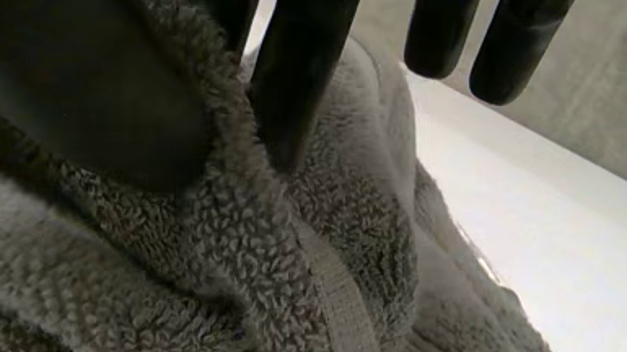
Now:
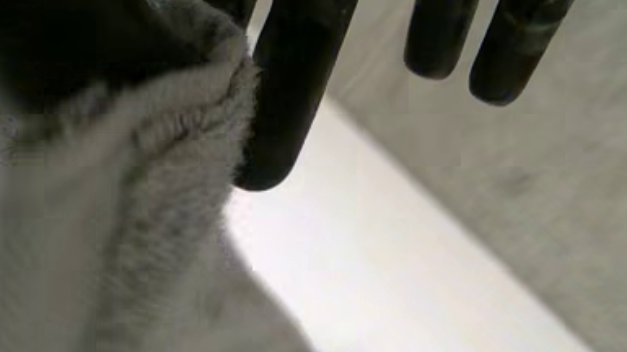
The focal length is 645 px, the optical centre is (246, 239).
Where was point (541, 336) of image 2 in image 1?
out of view
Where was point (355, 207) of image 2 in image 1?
[625, 232]
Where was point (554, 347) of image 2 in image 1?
out of view
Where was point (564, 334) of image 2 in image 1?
out of view
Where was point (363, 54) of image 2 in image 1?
[578, 80]
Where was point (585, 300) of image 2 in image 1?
out of view
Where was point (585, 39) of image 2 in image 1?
out of view
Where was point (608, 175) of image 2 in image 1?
out of view
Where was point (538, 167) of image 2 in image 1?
out of view
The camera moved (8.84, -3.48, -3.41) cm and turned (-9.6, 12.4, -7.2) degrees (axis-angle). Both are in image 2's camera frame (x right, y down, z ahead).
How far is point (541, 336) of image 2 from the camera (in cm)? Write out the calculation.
In image 1: out of view, so can't triangulate
Estimated depth ~ 57.5 cm
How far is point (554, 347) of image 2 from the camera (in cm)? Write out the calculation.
In image 1: out of view, so can't triangulate
Estimated depth ~ 57.2 cm
